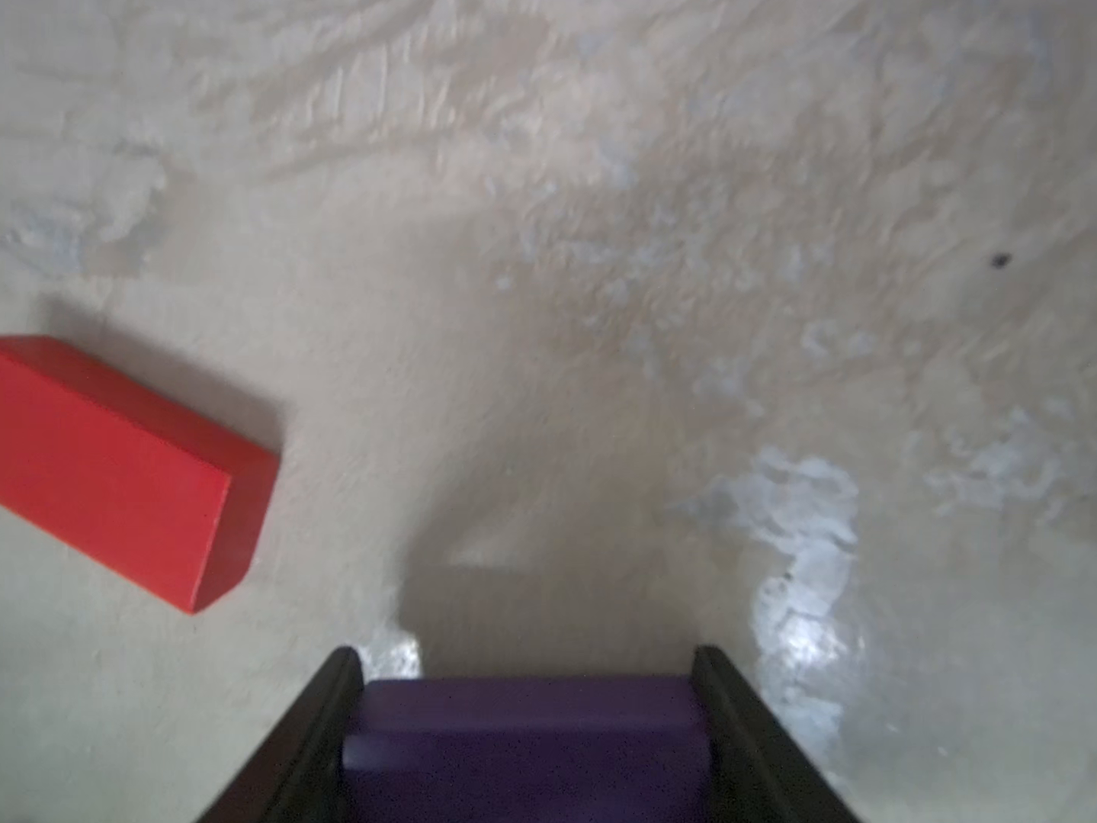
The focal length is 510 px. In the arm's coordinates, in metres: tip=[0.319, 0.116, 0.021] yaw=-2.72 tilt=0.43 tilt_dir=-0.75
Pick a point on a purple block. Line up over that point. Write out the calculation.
Purple block: at (523, 765)
Going straight down, the gripper lands at: (536, 688)
Gap right in the picture ≈ 0.001 m
Gap up in the picture ≈ 0.000 m
Picture right, in the arm's axes = (cos(yaw), sin(yaw)) = (cos(-2.72), sin(-2.72)) = (-0.912, -0.409)
Picture up, in the arm's axes = (-sin(yaw), cos(yaw)) = (0.409, -0.912)
Move = gap right × picture right + gap up × picture up = 0.001 × (-0.912, -0.409) + 0.000 × (0.409, -0.912) = (-0.001, 0.000) m
New position = tip + move = (0.319, 0.116) + (-0.001, 0.000) = (0.318, 0.116) m
Distance to move = √((-0.001)² + 0.000²) = 0.001 m
Lined up before moving (within 0.02 m)? 0.001 < 0.02, so yes
